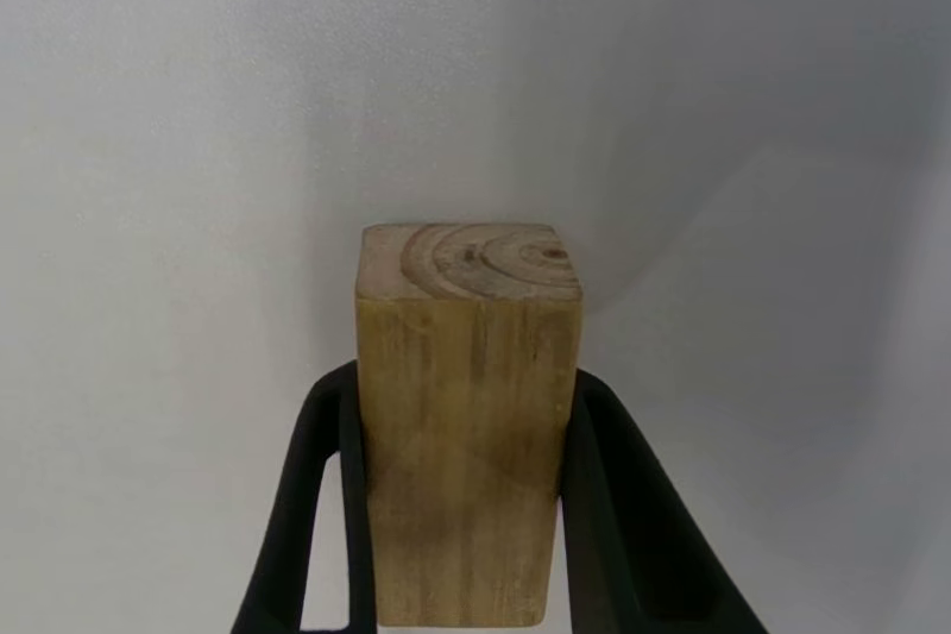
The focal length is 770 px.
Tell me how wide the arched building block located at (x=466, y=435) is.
Just about 2.7 cm.

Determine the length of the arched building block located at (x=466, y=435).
Looks like 6.3 cm.

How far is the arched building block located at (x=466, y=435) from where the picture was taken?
The camera is 10.2 cm from the arched building block located at (x=466, y=435).

